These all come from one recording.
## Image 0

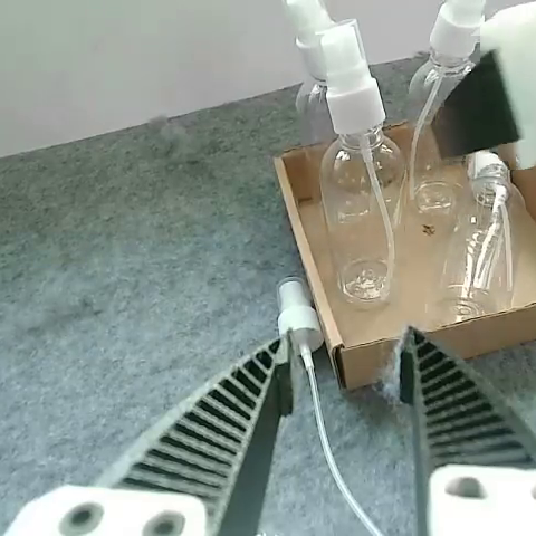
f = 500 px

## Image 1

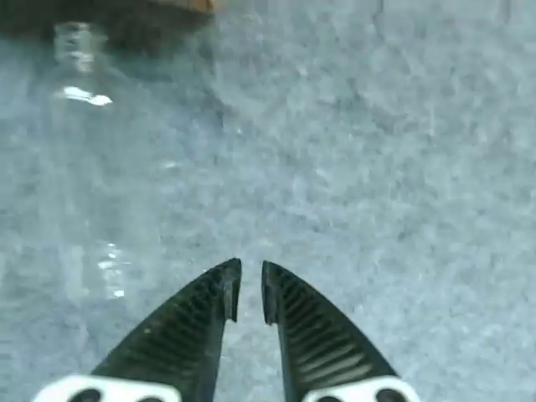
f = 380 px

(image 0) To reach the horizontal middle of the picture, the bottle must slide left.
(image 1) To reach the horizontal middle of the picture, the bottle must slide right.
